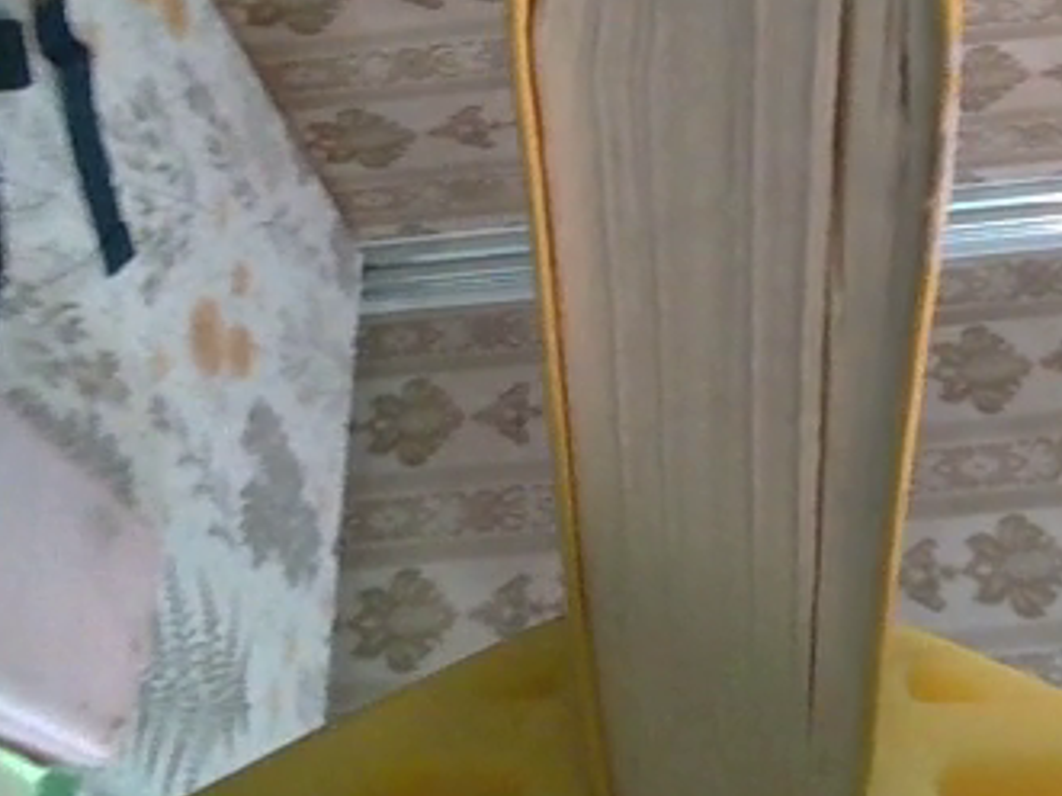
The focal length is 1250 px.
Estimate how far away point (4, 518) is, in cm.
38.1
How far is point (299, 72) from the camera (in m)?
0.766
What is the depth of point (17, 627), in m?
0.383
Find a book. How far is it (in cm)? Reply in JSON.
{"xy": [736, 75], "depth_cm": 5.4}
